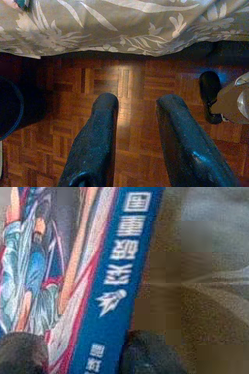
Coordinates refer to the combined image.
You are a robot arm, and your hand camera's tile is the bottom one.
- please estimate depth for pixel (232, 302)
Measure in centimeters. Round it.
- 21 centimeters
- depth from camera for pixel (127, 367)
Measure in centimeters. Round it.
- 8 centimeters
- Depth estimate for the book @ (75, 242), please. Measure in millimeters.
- 113 millimeters
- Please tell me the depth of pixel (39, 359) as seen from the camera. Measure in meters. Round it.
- 0.08 meters
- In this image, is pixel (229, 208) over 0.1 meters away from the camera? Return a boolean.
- true
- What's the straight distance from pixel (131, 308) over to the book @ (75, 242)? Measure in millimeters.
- 35 millimeters
